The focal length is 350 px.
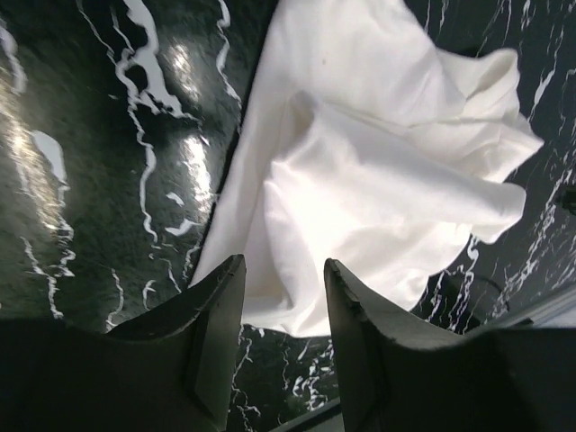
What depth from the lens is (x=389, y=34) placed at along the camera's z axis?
194mm

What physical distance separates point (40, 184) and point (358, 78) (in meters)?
0.177

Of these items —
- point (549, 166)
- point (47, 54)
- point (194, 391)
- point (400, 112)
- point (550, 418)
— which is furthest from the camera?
point (549, 166)

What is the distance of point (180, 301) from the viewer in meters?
0.093

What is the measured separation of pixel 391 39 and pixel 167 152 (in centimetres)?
14.0

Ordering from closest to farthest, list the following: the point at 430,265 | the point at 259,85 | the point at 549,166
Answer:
the point at 259,85 < the point at 430,265 < the point at 549,166

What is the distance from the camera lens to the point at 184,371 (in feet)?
0.202

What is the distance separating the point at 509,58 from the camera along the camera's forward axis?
244 millimetres

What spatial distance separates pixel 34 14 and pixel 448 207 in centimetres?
22.4

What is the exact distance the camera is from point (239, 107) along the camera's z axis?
0.633 feet

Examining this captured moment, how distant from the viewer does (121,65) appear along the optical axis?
6.24 inches

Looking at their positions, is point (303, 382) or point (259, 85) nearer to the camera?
point (259, 85)

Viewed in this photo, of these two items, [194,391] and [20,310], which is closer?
[194,391]

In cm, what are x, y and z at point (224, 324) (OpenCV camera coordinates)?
(-1.8, 2.9, 9.7)

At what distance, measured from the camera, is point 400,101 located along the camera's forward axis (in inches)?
8.41

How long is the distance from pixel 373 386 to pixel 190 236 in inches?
7.02

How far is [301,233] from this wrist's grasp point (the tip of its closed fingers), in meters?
0.065

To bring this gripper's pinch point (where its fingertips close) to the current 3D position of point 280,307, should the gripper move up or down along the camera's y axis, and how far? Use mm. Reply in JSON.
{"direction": "down", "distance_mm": 35}

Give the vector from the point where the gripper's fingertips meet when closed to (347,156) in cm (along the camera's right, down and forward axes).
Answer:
(3.1, -5.1, 2.6)

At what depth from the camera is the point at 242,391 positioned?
1.104 feet

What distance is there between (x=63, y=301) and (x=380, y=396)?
0.687 ft

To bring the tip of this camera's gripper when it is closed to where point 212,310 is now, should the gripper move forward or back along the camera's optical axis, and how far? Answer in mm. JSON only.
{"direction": "back", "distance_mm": 63}

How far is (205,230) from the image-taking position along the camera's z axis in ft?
0.737

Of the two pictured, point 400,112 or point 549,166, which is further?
point 549,166

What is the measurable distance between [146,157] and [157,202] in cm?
2.8

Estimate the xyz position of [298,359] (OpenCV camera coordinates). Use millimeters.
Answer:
(9, 141, 351)

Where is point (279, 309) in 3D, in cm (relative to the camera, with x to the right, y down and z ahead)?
(-0.6, 5.5, 21.6)
